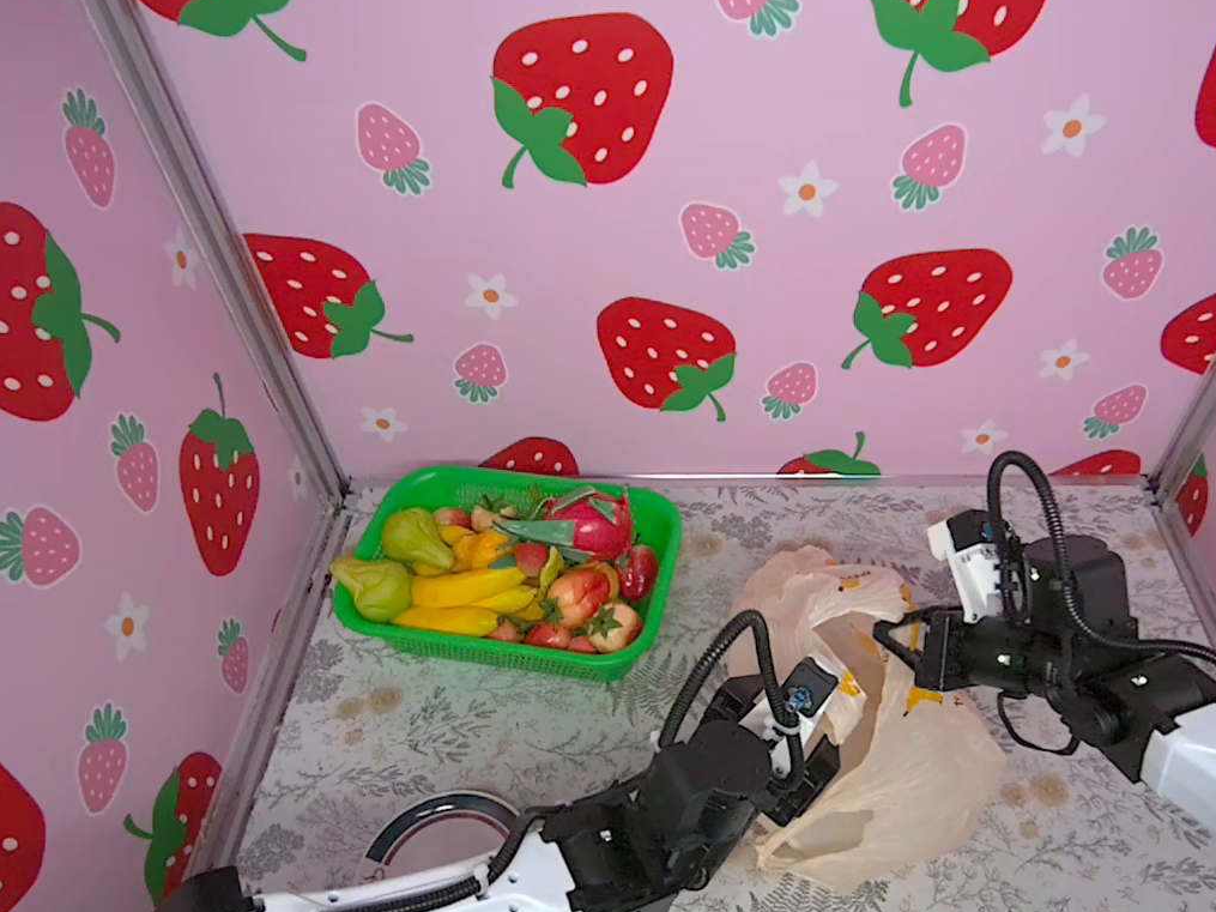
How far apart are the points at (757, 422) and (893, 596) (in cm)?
50.1
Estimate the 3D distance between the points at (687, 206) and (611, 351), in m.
0.21
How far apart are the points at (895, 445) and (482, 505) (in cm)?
57.5
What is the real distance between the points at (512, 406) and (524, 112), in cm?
38.9
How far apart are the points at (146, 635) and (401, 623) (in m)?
0.25
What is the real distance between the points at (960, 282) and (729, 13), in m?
0.41
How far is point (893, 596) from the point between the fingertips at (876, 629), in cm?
5.0
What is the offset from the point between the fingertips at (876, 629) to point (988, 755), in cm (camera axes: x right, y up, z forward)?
11.3, -12.2, 2.9
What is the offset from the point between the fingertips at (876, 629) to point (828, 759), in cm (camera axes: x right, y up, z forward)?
-6.2, -9.0, -12.9
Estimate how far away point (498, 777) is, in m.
0.95
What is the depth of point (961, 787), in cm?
82.0
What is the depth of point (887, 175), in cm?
94.7
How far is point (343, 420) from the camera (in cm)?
118.2
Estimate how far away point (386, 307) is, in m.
1.07
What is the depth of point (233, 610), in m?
1.03
